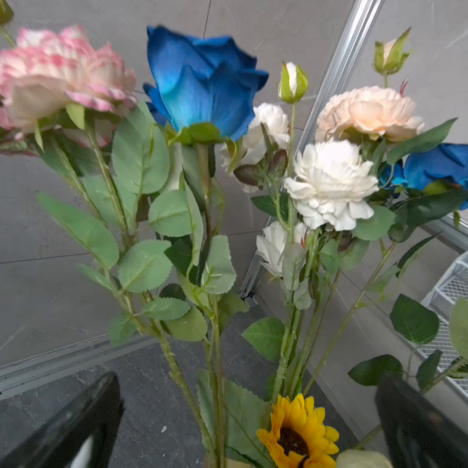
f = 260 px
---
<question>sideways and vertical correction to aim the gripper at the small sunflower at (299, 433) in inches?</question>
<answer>Translate 1.6 inches right and 6.8 inches down.</answer>
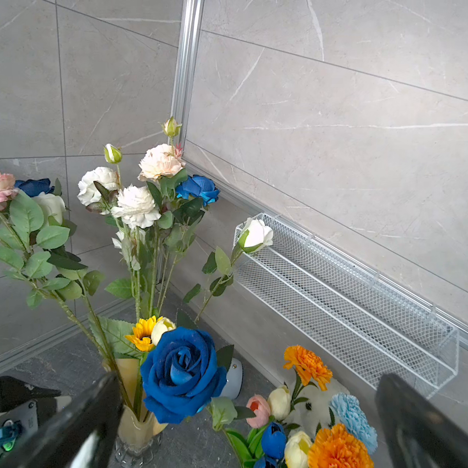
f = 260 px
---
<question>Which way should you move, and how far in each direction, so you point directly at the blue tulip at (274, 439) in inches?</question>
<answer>Move 0.9 inches right and 10.8 inches down to align with the blue tulip at (274, 439).</answer>
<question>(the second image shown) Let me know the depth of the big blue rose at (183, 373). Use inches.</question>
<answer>The big blue rose at (183, 373) sits about 8.4 inches away.</answer>
